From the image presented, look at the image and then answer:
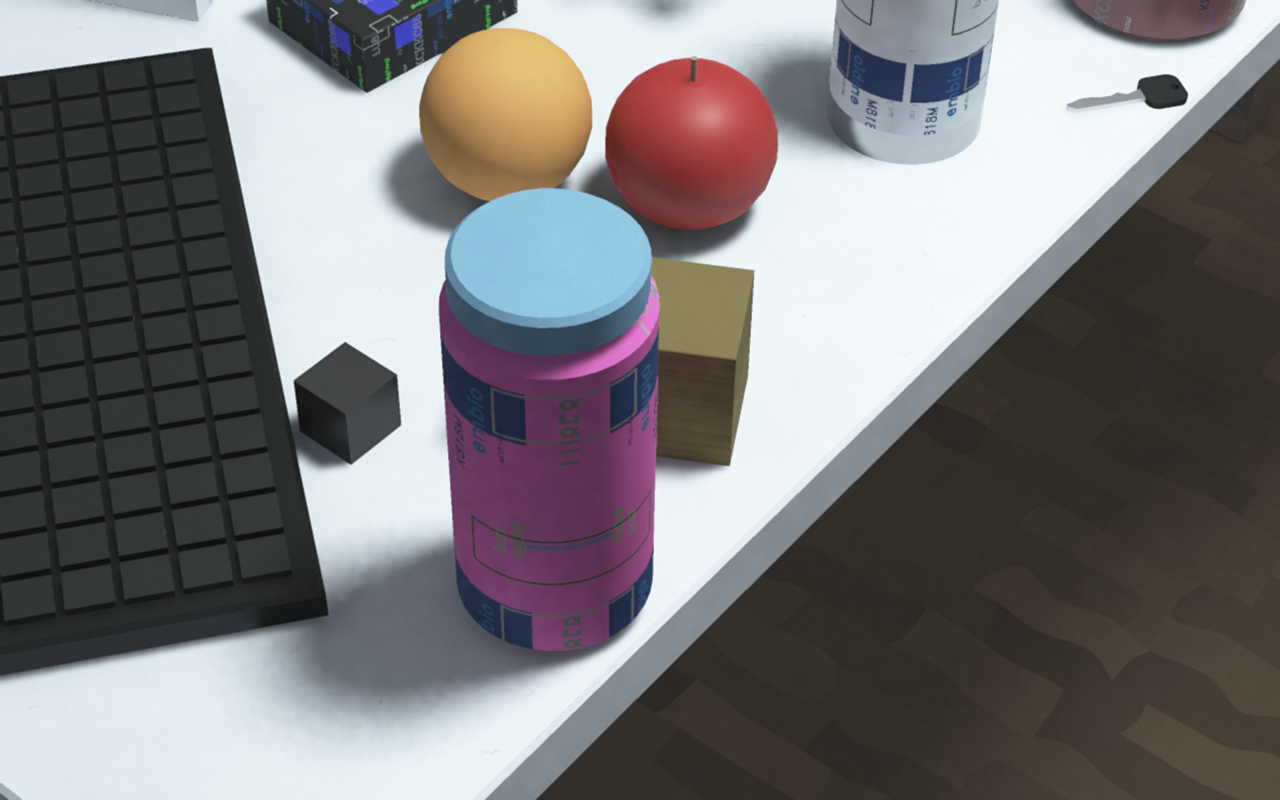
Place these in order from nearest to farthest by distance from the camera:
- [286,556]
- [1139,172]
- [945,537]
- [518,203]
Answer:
1. [518,203]
2. [286,556]
3. [1139,172]
4. [945,537]

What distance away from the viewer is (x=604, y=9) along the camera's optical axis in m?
1.031

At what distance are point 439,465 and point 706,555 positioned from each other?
0.101 meters

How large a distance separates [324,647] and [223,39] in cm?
33.3

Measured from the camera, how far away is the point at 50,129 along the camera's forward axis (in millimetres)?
943

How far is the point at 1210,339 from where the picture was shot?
6.821ft

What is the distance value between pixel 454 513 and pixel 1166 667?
3.835ft

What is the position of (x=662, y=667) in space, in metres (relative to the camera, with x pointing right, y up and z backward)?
(0.008, -0.090, -0.812)

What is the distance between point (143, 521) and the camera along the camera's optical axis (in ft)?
2.623

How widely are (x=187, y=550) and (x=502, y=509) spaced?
0.125 metres

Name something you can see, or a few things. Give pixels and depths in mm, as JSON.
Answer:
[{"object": "cube", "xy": [348, 402], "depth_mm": 828}, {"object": "ball", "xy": [505, 113], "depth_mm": 893}]

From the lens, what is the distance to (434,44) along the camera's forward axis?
1000 millimetres

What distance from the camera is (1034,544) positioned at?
1912 millimetres

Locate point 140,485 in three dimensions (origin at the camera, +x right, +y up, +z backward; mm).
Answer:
(-168, -29, -811)

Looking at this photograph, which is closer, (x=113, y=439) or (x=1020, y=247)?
(x=113, y=439)

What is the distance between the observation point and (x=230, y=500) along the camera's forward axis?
31.76 inches

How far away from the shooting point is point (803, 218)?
937 mm
